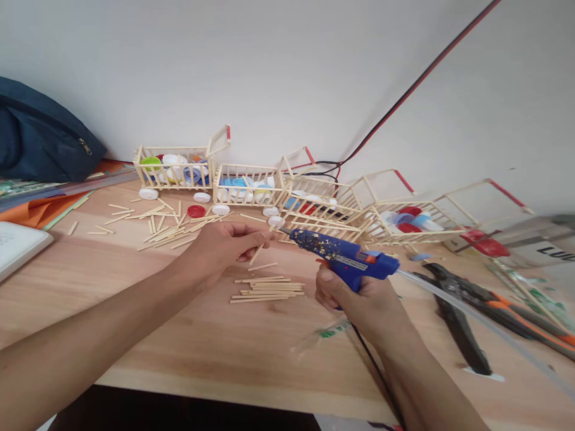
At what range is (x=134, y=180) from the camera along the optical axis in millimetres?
310

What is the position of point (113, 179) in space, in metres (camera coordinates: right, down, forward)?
(-0.328, -0.092, 0.289)

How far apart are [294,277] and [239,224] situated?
5.83 inches

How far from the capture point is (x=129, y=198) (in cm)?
28.0

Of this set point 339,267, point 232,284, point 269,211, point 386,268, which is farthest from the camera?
point 269,211

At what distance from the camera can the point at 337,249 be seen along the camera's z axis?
215 millimetres

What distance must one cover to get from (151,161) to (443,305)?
554mm

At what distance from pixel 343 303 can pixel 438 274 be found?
0.29 m

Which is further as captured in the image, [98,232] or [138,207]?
[138,207]

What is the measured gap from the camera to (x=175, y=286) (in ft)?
0.48

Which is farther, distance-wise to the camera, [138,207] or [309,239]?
[138,207]

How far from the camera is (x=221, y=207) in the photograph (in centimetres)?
31.8

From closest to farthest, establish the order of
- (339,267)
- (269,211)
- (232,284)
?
(339,267) → (232,284) → (269,211)

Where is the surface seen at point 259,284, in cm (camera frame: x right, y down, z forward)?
(-4.1, 13.1, 27.0)

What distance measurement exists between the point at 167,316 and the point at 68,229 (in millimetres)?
235

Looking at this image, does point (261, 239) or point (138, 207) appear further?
point (138, 207)

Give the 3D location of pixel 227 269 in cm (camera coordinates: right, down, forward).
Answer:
(-8.9, 10.7, 27.0)

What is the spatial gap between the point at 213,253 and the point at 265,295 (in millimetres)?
138

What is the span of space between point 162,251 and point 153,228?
2.14 inches

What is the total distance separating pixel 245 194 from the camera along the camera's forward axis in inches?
12.43

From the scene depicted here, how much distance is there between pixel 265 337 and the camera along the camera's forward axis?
0.23 m

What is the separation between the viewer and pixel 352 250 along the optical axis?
8.40 inches

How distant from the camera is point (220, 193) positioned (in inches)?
11.98
